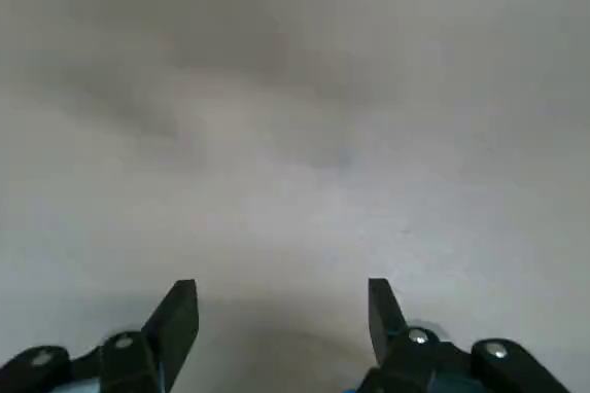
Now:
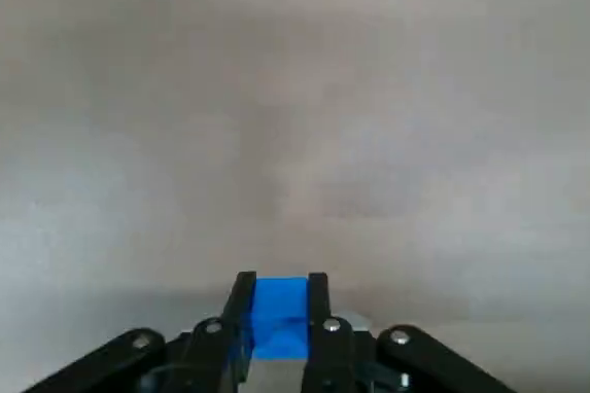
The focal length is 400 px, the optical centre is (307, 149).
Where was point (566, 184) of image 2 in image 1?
[554, 290]
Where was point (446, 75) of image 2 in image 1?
[464, 200]
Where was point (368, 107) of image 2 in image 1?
[399, 221]
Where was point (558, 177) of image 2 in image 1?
[548, 284]
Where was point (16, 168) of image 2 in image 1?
[92, 254]
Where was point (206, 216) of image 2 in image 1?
[253, 302]
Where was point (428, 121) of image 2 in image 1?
[447, 235]
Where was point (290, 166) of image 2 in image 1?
[330, 264]
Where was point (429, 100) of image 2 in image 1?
[450, 218]
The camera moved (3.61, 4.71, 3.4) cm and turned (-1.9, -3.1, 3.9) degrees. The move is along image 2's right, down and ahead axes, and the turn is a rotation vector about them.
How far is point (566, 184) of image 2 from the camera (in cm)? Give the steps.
Match in image 1: (554, 290)
Lens distortion: small
With the camera's turn undone = (554, 290) rotated by (1.9, 3.1, -3.9) degrees = (591, 262)
Shift in y = 262 - 184 = 78 px
Pixels from centre = 262 - 149 = 113 px
Depth = (focal length × move down - pixels from centre × move ahead) / shift = (400 × 4.71 - 113 × 3.4) / 78 = (1884 - 384.2) / 78 = 1499.8 / 78 = 19.2 cm
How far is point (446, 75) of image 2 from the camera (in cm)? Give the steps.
Match in image 1: (464, 200)
Lens distortion: small
With the camera's turn undone = (464, 200) rotated by (1.9, 3.1, -3.9) degrees = (492, 176)
Shift in y = 176 - 75 = 101 px
Pixels from centre = 176 - 149 = 27 px
Depth = (focal length × move down - pixels from centre × move ahead) / shift = (400 × 4.71 - 27 × 3.4) / 101 = (1884 - 91.8) / 101 = 1792.2 / 101 = 17.7 cm
